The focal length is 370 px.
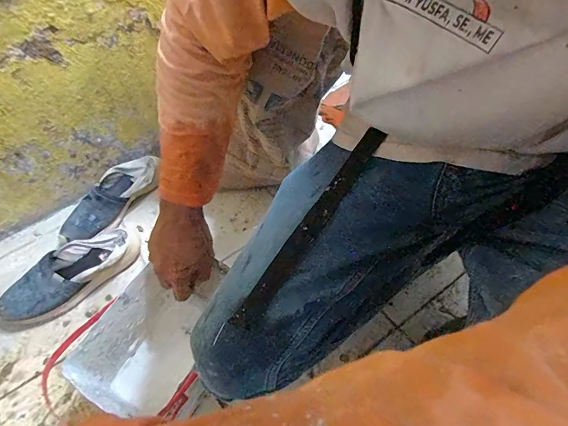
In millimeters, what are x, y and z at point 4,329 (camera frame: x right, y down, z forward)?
(-512, 213, 669)

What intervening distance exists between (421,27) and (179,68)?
266 millimetres

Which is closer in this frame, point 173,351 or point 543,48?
point 543,48

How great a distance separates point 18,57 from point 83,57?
3.95 inches

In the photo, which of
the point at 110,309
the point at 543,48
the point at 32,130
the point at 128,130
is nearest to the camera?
the point at 543,48

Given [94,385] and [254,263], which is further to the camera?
[94,385]

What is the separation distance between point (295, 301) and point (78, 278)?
0.463m

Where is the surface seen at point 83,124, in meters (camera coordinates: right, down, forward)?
(-0.406, -0.179, 0.749)

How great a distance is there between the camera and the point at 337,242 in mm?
394

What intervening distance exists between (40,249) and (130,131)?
0.315 m

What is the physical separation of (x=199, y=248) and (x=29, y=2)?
48.1cm

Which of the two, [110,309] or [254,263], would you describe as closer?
[254,263]

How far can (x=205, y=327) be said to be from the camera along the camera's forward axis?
41.9cm

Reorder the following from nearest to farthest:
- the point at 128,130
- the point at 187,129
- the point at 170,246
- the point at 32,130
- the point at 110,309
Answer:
1. the point at 187,129
2. the point at 170,246
3. the point at 110,309
4. the point at 32,130
5. the point at 128,130

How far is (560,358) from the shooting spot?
0.089 metres

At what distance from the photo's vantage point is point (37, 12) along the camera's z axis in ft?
1.973

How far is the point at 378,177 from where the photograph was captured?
0.386m

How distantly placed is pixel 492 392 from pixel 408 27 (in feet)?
0.701

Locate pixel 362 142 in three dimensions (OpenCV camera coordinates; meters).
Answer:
(0.087, -0.077, 0.406)

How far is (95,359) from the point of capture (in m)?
0.535

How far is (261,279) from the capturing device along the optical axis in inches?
15.64

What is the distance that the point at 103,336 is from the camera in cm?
53.5

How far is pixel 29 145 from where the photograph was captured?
71.8 centimetres
